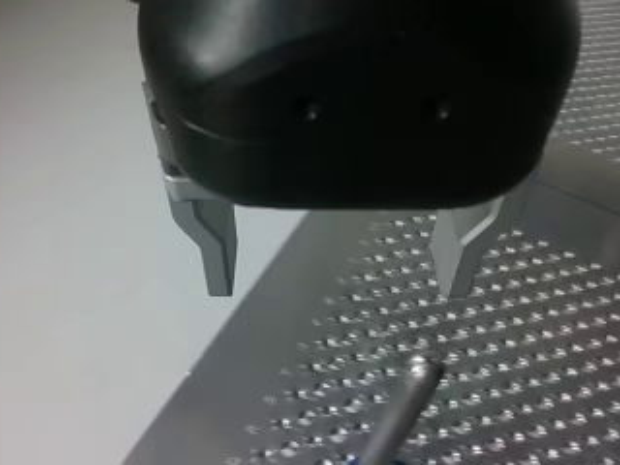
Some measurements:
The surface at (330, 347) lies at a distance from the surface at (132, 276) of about 14 cm.
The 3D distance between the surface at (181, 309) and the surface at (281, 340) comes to 7 cm.
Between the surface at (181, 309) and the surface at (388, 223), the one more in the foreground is the surface at (181, 309).
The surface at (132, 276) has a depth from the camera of 38 cm.
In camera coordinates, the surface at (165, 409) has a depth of 32 cm.
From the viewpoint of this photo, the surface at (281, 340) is 36 cm away.
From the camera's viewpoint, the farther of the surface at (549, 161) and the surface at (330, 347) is the surface at (549, 161).
